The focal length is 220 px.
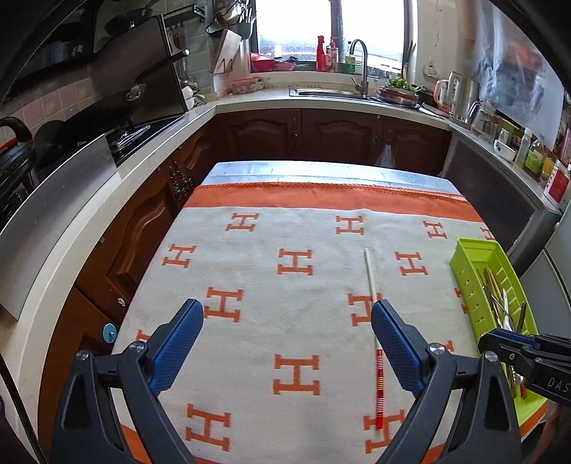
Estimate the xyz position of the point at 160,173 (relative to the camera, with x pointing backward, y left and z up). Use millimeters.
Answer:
(-449, 297, 165)

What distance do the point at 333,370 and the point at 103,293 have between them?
0.368m

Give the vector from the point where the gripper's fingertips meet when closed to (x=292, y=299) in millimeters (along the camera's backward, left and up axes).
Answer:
(-125, -10, -33)

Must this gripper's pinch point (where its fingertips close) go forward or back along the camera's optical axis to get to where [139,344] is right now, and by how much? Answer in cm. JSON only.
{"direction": "back", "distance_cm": 6.2}

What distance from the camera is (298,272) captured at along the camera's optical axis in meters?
0.283

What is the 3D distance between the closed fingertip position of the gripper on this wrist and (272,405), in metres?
0.128

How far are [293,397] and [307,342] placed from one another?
0.204ft

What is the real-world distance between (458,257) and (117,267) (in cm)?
57.8

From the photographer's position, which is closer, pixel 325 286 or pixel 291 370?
pixel 291 370

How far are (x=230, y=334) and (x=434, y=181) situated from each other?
23.64 inches

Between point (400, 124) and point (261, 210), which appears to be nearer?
point (261, 210)

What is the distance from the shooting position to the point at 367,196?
40.3 centimetres

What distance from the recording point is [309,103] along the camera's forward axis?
740 mm

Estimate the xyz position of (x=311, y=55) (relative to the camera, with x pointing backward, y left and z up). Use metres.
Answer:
(-1.010, -0.174, 1.186)

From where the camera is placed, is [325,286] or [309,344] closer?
[309,344]

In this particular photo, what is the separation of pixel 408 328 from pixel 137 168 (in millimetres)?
461

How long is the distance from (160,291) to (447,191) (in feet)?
2.140

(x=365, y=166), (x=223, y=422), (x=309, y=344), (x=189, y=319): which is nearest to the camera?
(x=189, y=319)

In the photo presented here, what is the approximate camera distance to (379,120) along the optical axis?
770mm

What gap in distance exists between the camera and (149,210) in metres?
0.425

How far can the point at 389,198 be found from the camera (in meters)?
0.404

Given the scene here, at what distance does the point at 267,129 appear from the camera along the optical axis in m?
0.822

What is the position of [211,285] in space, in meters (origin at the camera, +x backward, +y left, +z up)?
(-0.270, 0.094, -0.055)

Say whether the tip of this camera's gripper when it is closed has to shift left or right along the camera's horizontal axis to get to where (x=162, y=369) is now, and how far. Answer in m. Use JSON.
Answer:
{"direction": "left", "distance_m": 0.048}

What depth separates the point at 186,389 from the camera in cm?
17.4

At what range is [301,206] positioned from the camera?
38.2cm

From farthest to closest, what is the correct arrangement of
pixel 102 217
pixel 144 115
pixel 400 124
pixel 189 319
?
pixel 400 124
pixel 144 115
pixel 102 217
pixel 189 319
